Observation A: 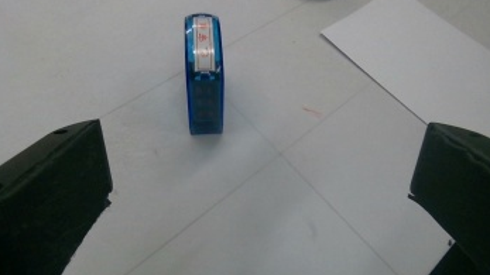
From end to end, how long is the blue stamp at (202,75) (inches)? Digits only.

2.7

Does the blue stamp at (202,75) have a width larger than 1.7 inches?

nope

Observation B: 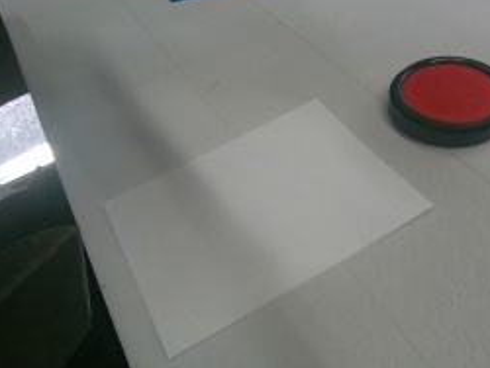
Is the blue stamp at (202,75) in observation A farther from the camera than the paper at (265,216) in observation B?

nope

